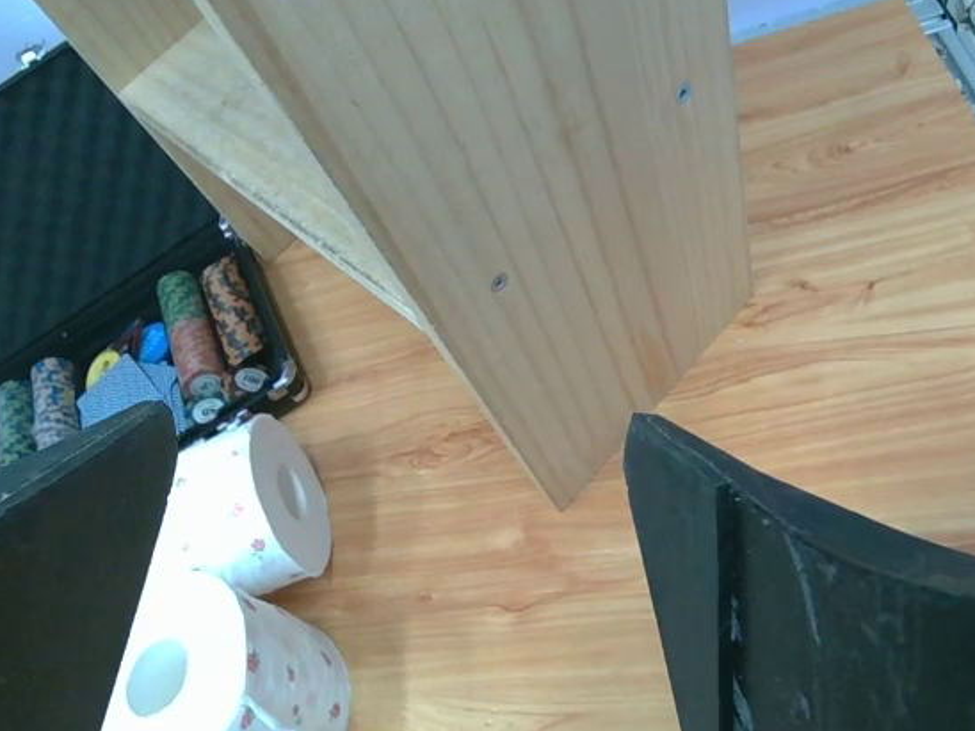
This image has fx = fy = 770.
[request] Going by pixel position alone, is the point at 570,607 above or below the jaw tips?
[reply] below
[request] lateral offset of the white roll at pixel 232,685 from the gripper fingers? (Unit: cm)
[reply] 9.2cm left
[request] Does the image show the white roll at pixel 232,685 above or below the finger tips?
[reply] below
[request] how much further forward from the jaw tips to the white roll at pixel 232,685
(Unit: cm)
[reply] 2.5cm
